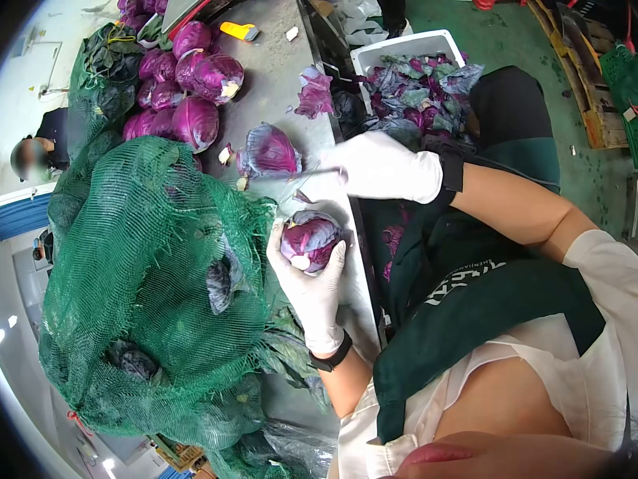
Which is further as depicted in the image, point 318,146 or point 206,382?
point 206,382

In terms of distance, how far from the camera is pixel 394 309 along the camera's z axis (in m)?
0.444

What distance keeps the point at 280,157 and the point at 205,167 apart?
0.629ft

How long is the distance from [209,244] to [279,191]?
21.5 centimetres

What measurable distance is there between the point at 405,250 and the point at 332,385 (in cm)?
27.9

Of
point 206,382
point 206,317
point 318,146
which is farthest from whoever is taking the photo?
point 206,317

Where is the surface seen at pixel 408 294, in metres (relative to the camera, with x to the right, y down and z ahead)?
(0.164, 0.103, 0.426)

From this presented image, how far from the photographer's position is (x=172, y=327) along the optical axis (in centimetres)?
45.0

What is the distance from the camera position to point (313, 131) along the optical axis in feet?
1.182

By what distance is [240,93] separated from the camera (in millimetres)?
397

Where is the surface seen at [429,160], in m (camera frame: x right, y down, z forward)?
(0.119, -0.086, 0.237)

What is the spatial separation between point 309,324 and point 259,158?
27.4 centimetres

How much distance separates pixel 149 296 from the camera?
1.622 ft

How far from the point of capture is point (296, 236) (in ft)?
0.995

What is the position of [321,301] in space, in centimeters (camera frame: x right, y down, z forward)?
(0.3, 7.7, 29.9)

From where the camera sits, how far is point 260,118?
402 millimetres

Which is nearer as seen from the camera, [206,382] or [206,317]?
[206,382]

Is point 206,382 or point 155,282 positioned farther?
point 155,282

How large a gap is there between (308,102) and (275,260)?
0.819 feet

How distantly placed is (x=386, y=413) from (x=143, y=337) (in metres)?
0.562

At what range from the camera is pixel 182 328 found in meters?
0.447

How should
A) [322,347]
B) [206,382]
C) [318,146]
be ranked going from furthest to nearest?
1. [206,382]
2. [318,146]
3. [322,347]

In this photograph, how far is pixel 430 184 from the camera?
0.781 ft
